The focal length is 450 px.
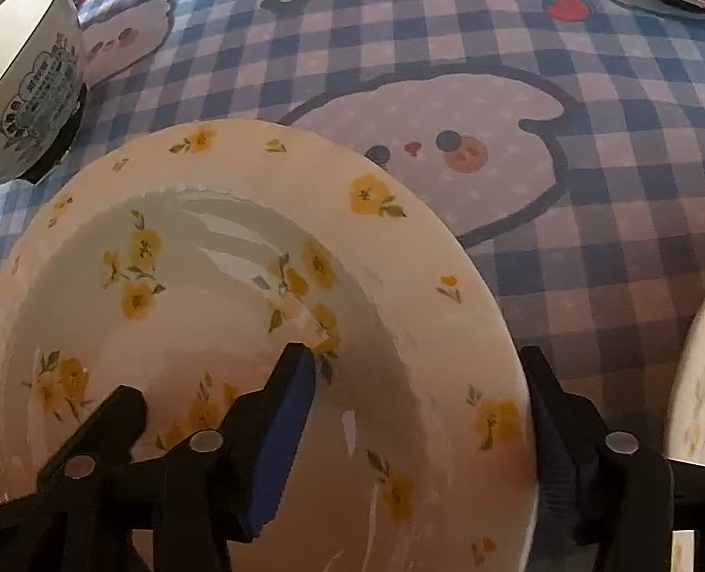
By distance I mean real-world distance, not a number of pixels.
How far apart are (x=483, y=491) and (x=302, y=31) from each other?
0.653 feet

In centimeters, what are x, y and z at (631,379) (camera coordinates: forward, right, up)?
(11.7, 8.5, -3.1)

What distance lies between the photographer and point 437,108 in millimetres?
157

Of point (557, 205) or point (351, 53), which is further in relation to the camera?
point (351, 53)

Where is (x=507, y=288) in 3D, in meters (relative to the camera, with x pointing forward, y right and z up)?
(0.134, 0.048, -0.001)

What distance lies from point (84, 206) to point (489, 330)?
0.138 metres

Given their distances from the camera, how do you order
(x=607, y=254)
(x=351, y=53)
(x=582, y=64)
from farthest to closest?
1. (x=351, y=53)
2. (x=582, y=64)
3. (x=607, y=254)

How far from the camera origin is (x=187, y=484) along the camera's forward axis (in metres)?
0.070

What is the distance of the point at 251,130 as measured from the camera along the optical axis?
12.9 cm

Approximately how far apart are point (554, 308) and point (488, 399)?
0.051m

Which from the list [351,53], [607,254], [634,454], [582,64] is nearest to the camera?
[634,454]

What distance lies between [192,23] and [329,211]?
7.04 inches

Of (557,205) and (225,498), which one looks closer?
(225,498)

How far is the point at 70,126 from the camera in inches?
7.47

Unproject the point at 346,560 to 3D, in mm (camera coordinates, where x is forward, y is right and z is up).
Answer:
(108, -4, -78)

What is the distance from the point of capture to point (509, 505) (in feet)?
0.278

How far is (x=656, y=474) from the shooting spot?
61 millimetres

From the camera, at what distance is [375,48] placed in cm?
17.2

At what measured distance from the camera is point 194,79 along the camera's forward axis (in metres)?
0.191

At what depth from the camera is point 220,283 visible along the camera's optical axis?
5.59 inches

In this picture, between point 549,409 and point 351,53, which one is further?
point 351,53

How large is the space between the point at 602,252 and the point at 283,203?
102 mm

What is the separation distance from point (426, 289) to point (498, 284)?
4.1cm
